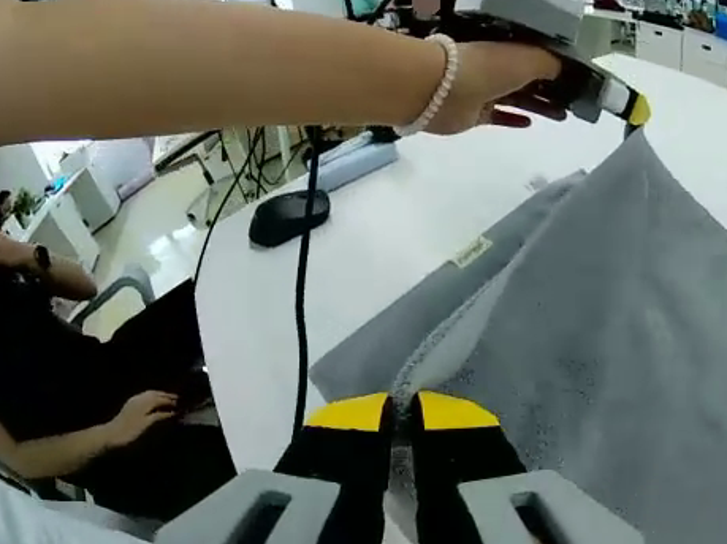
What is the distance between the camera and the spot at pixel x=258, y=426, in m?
0.21m.
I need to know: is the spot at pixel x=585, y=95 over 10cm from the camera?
Yep.
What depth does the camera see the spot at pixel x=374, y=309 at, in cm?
26cm.
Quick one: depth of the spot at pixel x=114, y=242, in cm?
270cm.
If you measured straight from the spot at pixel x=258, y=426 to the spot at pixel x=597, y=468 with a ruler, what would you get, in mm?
219mm.
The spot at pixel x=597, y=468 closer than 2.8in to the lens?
Nope.
